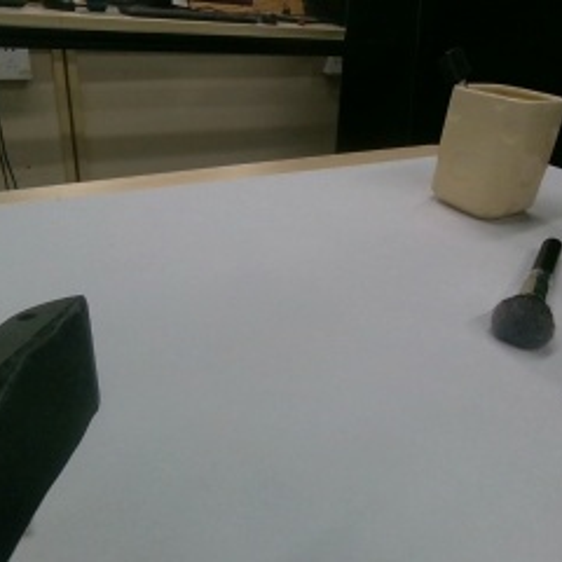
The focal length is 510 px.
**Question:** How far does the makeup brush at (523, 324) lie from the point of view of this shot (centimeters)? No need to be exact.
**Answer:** roughly 29 cm

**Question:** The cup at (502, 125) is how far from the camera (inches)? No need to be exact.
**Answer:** roughly 17 in

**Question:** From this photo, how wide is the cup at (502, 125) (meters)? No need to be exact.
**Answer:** roughly 0.10 m

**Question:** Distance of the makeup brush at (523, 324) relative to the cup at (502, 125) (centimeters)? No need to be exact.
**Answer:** roughly 21 cm

